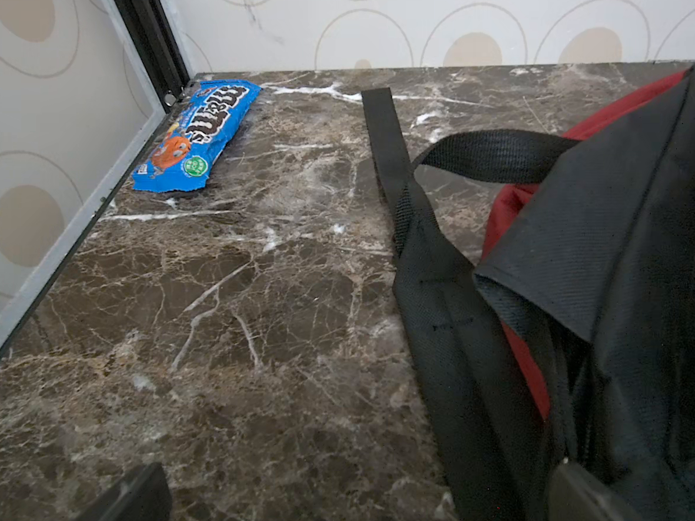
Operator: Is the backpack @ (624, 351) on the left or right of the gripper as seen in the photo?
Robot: right
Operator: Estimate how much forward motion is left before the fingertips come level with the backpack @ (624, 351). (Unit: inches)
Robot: about 1.5 in
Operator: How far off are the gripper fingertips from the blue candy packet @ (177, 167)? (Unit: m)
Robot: about 0.252 m
